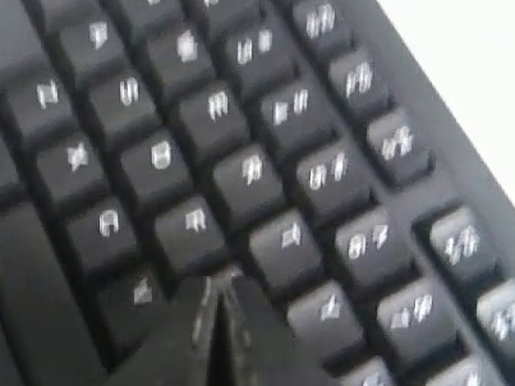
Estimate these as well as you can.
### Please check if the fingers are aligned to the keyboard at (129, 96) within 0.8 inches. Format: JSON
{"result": false}

